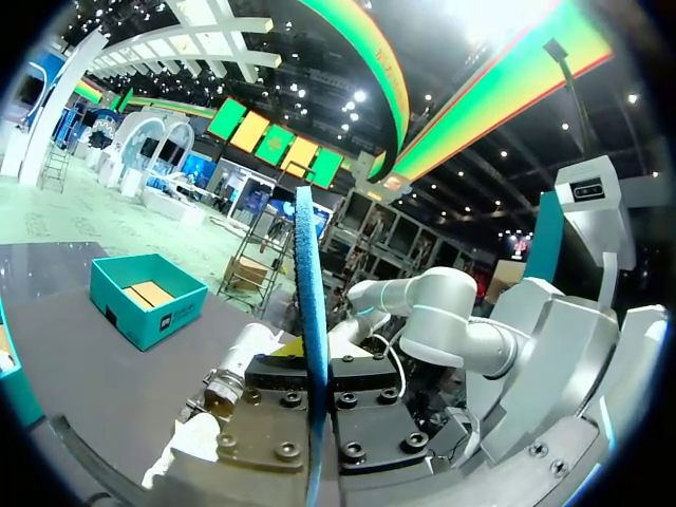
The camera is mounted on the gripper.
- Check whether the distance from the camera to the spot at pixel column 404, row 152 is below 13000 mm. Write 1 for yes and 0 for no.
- 1
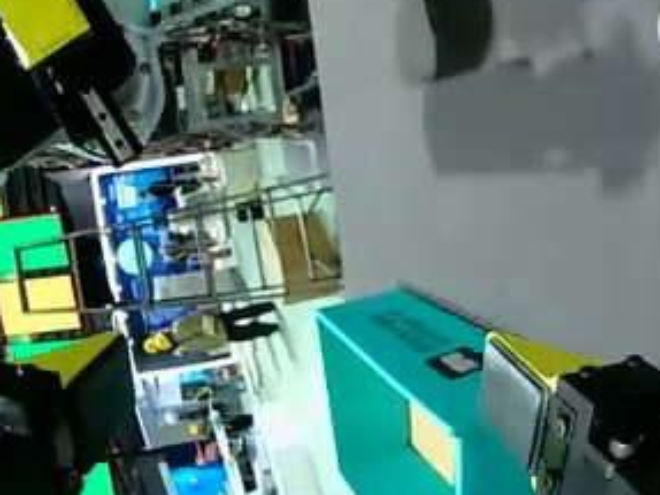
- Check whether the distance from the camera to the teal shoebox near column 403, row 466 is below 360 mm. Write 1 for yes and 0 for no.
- 0
